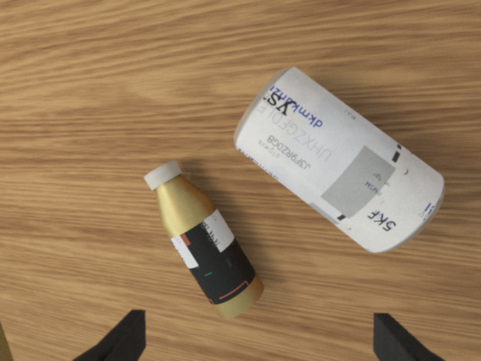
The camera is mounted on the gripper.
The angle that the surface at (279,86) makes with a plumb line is 52°.
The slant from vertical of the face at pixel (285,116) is 73°.
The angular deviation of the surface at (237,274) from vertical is 34°.
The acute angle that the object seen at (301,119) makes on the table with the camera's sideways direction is 35°.
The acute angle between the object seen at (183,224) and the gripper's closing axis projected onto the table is 58°.
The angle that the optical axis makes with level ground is 65°.
